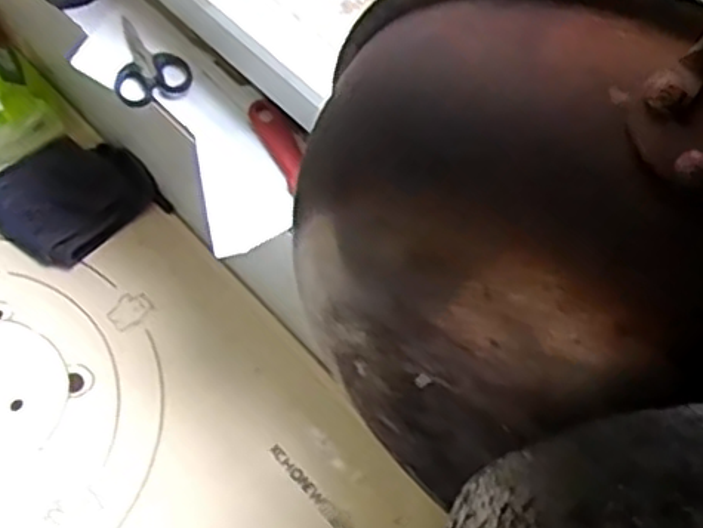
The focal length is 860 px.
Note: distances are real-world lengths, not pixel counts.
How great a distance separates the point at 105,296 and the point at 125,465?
17.8 centimetres

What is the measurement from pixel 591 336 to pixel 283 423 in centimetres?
59.6

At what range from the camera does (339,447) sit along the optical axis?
0.78 m

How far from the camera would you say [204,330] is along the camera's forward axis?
862 millimetres

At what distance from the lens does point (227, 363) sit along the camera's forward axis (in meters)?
0.84

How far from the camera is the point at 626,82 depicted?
225 mm

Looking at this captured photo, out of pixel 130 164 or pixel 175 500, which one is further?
pixel 130 164

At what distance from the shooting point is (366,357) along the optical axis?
0.31m

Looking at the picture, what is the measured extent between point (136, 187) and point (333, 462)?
1.243 feet

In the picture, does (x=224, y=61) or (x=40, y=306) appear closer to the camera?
(x=224, y=61)

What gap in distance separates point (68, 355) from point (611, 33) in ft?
2.29

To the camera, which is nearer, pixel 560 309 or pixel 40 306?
pixel 560 309

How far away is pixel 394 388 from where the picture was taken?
0.32m

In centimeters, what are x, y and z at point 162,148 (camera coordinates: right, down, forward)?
(-19.0, -11.5, 89.2)

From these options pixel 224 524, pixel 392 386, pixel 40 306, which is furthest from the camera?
pixel 40 306

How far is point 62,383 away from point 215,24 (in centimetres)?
35.5

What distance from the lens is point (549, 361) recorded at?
0.786 feet

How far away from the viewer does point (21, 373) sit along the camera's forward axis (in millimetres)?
821

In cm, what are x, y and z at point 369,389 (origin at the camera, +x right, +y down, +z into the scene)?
(0.7, 5.1, 34.7)

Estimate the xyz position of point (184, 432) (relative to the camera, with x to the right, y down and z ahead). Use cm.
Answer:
(-15.2, 15.4, 78.8)

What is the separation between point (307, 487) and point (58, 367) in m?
0.27

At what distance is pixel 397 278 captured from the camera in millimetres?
276

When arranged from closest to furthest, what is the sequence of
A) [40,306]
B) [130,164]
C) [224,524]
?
[224,524]
[40,306]
[130,164]
